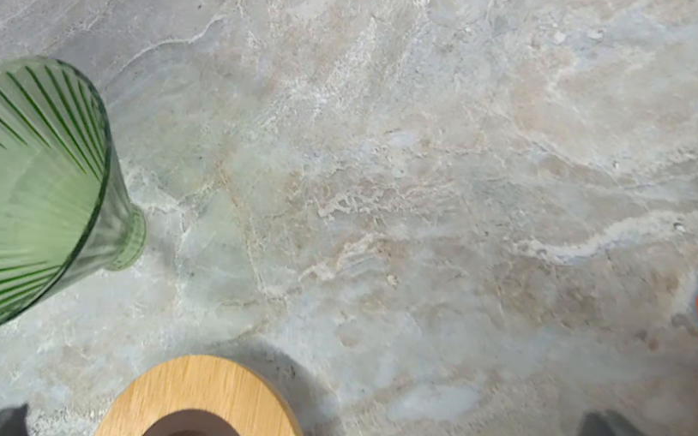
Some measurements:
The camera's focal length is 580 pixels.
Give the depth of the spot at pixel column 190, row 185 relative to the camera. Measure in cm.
30.8
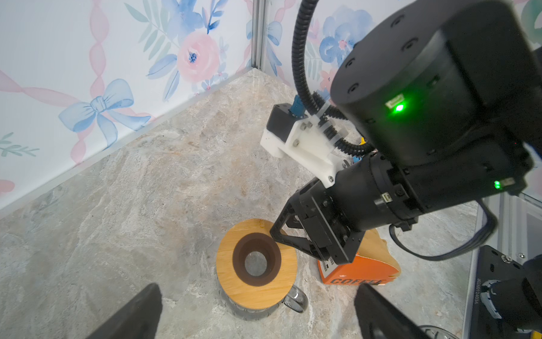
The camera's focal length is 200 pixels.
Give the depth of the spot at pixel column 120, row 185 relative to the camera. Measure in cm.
39.4
